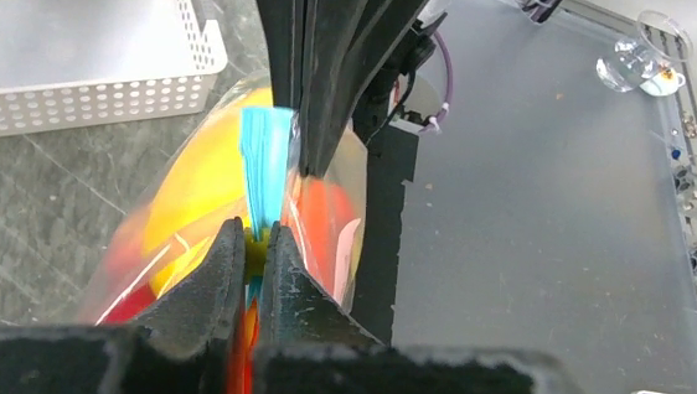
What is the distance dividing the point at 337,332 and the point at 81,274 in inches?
17.32

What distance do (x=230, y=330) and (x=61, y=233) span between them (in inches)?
17.59

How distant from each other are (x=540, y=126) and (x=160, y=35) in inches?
19.67

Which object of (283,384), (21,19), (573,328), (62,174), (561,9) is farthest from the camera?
(561,9)

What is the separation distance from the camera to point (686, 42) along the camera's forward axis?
972 mm

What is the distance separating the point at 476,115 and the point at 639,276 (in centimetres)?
27.1

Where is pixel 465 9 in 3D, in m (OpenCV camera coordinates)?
(0.170, -0.276, 0.797)

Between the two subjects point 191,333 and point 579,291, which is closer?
point 191,333

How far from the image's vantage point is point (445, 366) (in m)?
0.034

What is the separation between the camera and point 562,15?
2.869 ft

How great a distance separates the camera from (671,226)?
2.452 feet

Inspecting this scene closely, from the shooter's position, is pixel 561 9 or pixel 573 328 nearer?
pixel 573 328

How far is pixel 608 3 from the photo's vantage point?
93.8cm

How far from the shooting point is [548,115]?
29.76 inches

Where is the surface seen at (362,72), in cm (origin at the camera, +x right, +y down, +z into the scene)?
(0.4, -3.6, 15.6)

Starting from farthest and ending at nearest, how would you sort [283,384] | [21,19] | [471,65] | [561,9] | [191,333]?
[561,9] > [471,65] > [21,19] > [191,333] > [283,384]

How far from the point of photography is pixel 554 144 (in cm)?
73.3

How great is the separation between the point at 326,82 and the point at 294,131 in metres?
0.017

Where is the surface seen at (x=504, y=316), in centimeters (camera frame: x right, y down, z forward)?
(16.0, 12.4, 58.7)

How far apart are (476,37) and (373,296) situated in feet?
1.416

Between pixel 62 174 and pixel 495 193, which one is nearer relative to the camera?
pixel 62 174

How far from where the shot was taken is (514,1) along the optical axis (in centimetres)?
84.6

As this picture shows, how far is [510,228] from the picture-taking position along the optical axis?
642 mm
